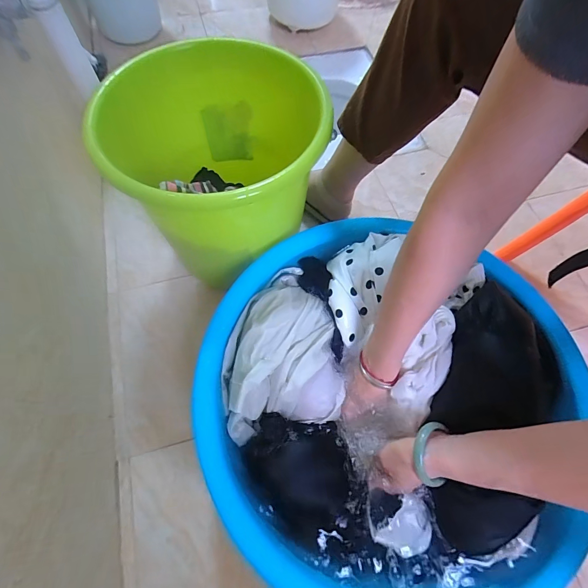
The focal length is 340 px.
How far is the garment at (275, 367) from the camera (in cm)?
43.4
